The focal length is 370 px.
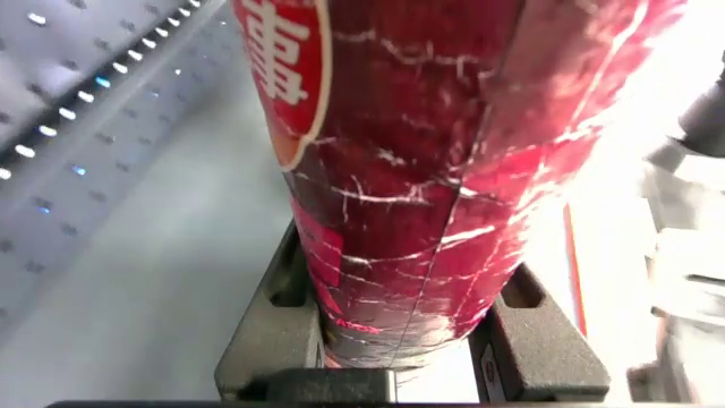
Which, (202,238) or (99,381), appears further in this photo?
(202,238)

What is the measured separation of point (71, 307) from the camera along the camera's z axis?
177mm

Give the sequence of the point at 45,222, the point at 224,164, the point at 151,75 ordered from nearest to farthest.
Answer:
the point at 45,222
the point at 151,75
the point at 224,164

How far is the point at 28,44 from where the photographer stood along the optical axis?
0.15 m

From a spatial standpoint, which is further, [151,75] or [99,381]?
[151,75]

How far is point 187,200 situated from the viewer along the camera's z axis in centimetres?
24.0

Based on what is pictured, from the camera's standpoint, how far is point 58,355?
171 mm

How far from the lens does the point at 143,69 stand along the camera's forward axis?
8.28 inches

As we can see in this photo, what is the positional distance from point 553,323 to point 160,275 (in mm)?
205

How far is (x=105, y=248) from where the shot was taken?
7.60 inches

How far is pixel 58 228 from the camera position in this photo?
17.2 cm

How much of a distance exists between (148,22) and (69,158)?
9.1 centimetres

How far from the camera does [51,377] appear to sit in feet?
0.55

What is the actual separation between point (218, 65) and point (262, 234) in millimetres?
137

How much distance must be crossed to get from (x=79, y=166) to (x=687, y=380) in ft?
1.56

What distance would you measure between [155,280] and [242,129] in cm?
13.3

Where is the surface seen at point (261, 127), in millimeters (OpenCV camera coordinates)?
(-80, -66, 294)

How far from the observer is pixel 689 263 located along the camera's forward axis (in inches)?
14.23

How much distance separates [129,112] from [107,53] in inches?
1.21

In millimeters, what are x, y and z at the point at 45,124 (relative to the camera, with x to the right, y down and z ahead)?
(-140, -38, 163)

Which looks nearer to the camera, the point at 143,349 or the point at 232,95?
the point at 143,349

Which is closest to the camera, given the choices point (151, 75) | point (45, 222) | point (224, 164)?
point (45, 222)

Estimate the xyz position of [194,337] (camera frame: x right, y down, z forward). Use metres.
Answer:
(-0.086, 0.065, 0.191)
